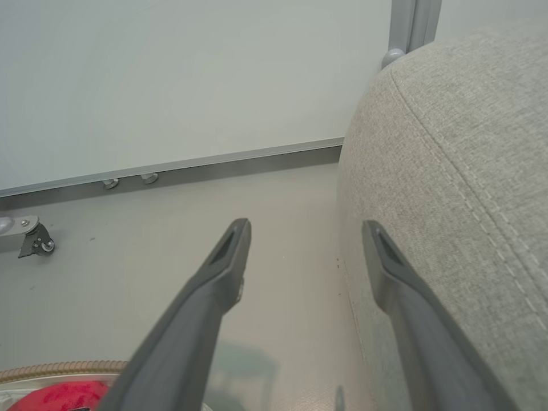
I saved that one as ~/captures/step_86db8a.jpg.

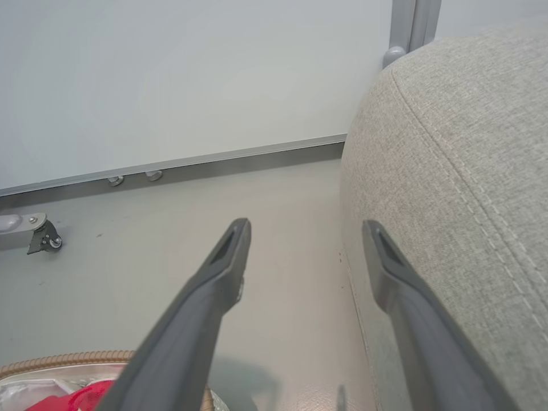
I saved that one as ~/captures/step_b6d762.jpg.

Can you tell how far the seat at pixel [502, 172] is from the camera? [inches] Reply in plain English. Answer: 4.8 in or so.
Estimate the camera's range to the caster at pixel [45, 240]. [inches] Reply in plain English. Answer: The camera is 25.8 in from the caster at pixel [45, 240].
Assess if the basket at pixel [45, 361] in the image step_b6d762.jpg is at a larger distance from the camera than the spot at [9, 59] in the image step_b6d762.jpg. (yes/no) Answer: No.
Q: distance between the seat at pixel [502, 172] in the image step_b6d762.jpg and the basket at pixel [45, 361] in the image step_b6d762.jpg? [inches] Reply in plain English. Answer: I get 17.8 in.
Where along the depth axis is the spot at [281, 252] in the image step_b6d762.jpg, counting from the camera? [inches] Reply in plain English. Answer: Estimated at 21.8 in.
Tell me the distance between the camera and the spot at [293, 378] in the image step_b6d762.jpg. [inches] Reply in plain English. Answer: It's roughly 15.5 in from the lens.
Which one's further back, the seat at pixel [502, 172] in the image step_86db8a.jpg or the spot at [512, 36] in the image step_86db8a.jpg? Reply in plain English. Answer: The spot at [512, 36] in the image step_86db8a.jpg is more distant.
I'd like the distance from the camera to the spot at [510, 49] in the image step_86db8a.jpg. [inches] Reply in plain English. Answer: 6.4 in or so.
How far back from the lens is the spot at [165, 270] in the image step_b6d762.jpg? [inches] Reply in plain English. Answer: Approximately 22.8 in.
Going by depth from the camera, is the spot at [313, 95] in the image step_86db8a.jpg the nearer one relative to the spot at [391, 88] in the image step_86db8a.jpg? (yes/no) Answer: No.
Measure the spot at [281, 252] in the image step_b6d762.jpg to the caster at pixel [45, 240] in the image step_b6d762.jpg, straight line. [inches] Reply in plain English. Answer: Approximately 21.0 in.
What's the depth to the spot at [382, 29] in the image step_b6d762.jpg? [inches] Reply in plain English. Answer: The depth is 18.8 in.
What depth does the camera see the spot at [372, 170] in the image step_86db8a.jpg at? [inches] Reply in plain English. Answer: Looks like 7.7 in.
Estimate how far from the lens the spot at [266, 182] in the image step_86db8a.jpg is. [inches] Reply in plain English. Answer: 27.5 in, roughly.
